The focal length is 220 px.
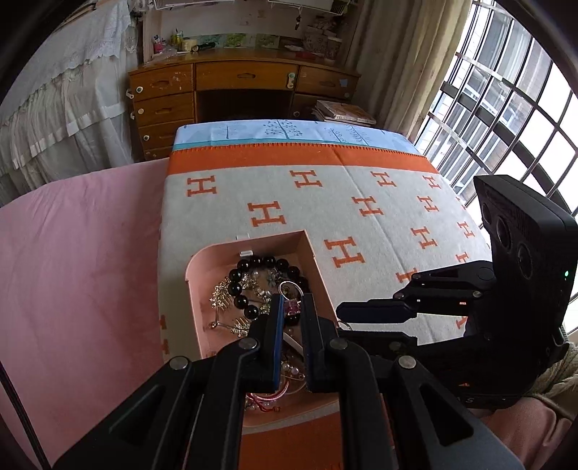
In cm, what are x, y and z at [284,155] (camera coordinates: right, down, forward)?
(-0.5, -16.8, 39.6)

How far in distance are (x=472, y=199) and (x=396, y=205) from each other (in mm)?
661

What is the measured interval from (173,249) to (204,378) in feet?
0.75

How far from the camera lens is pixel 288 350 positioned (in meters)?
0.20

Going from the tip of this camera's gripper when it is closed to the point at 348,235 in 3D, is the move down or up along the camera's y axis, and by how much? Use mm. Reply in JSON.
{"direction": "up", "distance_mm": 48}

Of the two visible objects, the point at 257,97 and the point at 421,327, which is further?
the point at 257,97

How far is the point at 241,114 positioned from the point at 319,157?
919 millimetres

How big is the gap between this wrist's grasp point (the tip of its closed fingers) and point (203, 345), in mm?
104

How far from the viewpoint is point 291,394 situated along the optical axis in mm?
187

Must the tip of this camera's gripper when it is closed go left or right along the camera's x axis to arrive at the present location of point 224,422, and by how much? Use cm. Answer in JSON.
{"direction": "left", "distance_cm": 1.6}

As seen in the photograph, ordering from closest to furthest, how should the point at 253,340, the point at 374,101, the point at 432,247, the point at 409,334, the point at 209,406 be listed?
the point at 209,406 → the point at 253,340 → the point at 409,334 → the point at 432,247 → the point at 374,101

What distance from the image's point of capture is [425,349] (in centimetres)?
9.7

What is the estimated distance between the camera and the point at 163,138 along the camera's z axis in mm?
970

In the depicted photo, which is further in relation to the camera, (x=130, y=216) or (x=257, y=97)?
(x=257, y=97)

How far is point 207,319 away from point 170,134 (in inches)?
45.34

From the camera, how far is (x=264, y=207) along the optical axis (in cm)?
31.7

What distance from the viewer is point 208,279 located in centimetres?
23.5

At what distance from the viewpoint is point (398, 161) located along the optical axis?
47.5cm

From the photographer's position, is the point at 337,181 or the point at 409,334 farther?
the point at 337,181

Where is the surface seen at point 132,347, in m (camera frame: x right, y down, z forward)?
(-0.264, 0.174, 0.279)

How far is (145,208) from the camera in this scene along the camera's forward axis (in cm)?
43.0

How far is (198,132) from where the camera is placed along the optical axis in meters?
0.41

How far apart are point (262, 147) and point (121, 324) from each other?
0.42 meters

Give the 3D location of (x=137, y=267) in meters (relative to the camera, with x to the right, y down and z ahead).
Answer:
(-0.290, 0.043, 0.359)

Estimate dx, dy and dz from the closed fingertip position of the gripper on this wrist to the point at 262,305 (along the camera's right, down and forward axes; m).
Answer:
(-0.027, 0.030, 0.103)

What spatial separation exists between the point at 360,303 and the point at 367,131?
0.56 meters

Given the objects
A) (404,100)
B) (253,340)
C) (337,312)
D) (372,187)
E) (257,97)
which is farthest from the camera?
(257,97)
